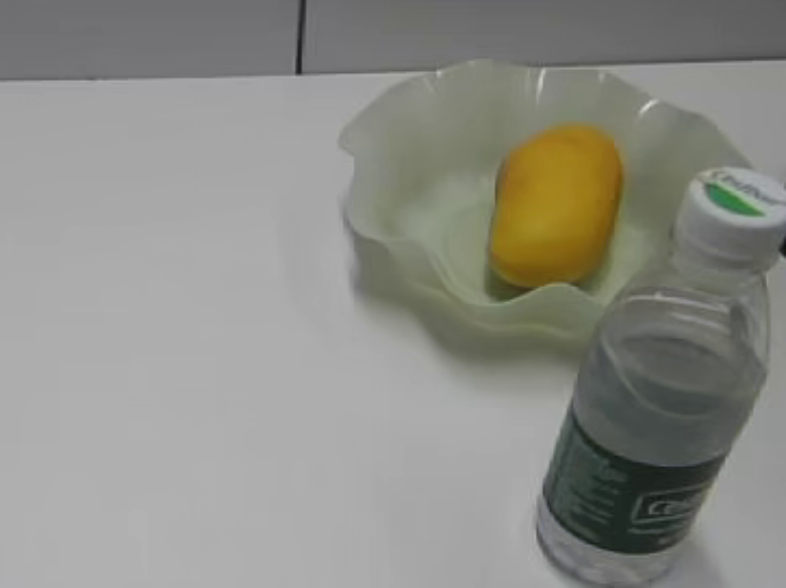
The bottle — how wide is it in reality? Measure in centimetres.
about 5.8 cm
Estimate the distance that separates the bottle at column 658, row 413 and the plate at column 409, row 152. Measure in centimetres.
about 28.1 cm
